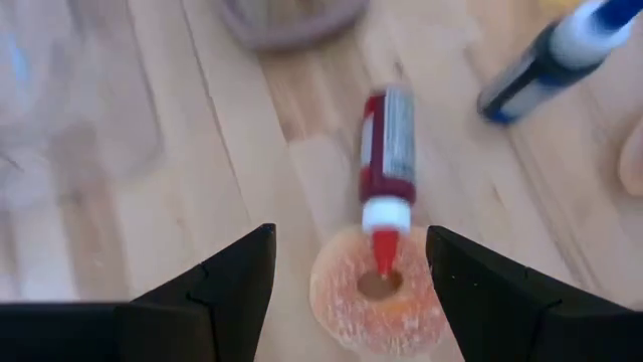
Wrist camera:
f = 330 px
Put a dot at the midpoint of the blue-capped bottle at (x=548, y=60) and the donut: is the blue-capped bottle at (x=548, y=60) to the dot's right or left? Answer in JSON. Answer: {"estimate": "right"}
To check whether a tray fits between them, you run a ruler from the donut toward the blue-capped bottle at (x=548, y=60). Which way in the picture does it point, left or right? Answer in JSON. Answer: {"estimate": "right"}
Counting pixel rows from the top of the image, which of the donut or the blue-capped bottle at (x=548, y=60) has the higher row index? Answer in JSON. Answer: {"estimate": "the donut"}
